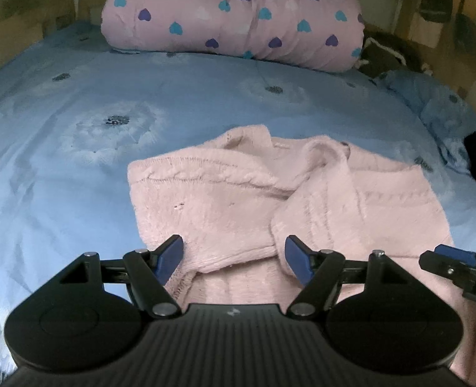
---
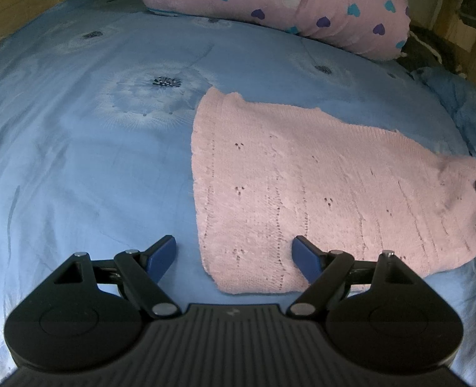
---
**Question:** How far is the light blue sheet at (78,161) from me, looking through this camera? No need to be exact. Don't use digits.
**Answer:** Eight inches

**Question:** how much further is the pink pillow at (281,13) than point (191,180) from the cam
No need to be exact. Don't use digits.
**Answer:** Twelve inches

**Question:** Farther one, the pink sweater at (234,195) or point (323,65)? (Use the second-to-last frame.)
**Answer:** Point (323,65)

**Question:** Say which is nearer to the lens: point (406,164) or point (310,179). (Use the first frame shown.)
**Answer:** Point (310,179)

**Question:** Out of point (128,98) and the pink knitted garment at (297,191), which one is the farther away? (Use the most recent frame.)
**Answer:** Point (128,98)

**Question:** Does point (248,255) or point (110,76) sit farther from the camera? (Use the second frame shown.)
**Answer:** Point (110,76)

